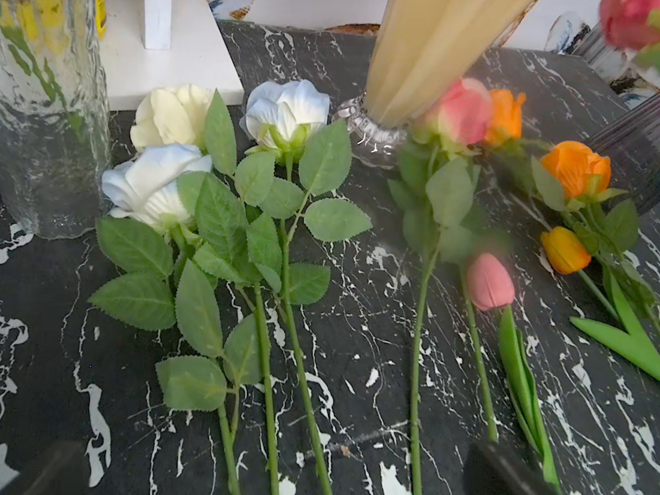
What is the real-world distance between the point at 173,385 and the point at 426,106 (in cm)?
31.6

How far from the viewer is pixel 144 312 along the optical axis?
0.23 metres

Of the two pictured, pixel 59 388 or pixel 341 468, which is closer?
pixel 59 388

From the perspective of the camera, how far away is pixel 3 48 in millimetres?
160

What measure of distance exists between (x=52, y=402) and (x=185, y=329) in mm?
85

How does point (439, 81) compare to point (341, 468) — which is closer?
point (341, 468)

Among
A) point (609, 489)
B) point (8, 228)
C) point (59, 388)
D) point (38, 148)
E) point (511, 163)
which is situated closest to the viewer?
point (38, 148)

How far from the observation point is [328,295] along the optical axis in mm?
332

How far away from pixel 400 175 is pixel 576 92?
1.416ft

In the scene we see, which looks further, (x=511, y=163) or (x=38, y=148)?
(x=511, y=163)

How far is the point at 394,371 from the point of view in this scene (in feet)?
1.05

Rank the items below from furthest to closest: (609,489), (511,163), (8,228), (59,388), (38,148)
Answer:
(511,163) → (609,489) → (8,228) → (59,388) → (38,148)

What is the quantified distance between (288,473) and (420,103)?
0.31m

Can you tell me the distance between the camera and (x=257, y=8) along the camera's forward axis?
0.50 metres

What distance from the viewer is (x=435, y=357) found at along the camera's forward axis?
34.0 cm

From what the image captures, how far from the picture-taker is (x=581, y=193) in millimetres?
466

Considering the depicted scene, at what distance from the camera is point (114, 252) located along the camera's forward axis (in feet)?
0.81

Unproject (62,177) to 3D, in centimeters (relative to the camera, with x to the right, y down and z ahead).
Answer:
(-16.7, -4.1, 23.0)

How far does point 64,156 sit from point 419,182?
300mm

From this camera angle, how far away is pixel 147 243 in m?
0.26

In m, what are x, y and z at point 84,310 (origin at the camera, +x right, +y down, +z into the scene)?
(-0.166, 0.040, 0.253)

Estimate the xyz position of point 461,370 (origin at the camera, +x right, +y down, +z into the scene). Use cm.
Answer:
(10.3, 9.2, 34.3)

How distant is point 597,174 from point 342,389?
367mm
